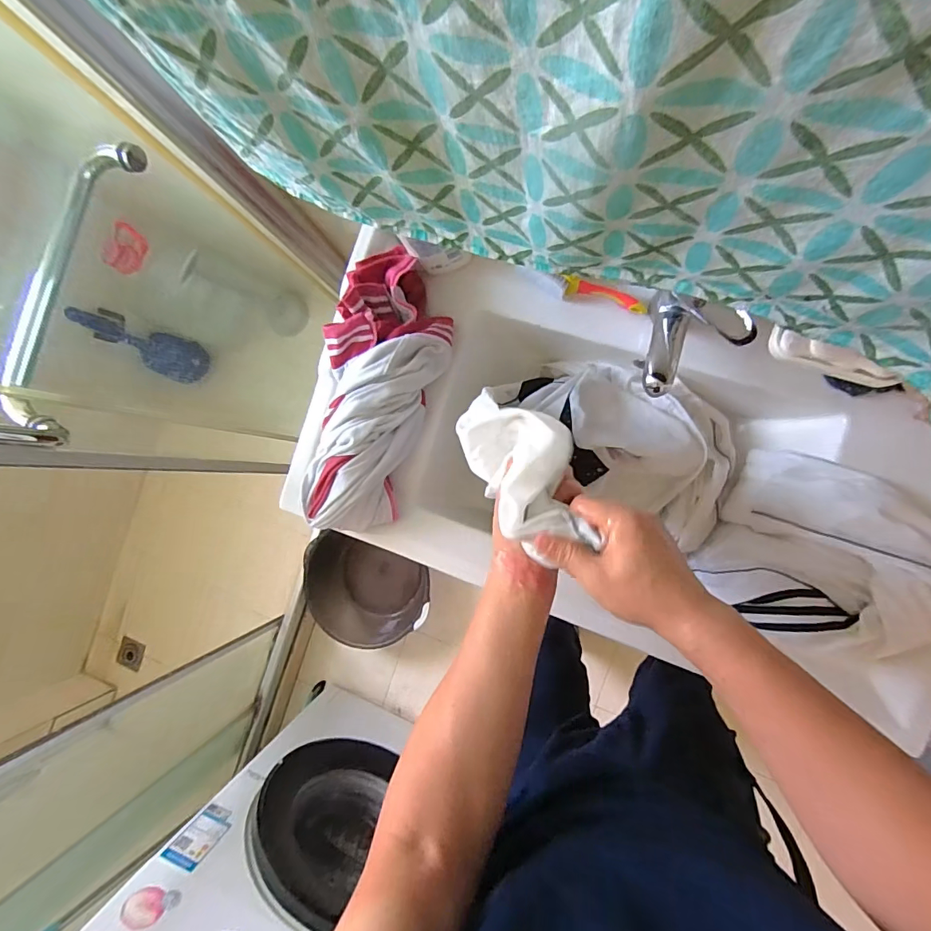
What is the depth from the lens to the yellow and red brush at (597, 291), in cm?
58.1
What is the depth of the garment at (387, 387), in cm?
59.4
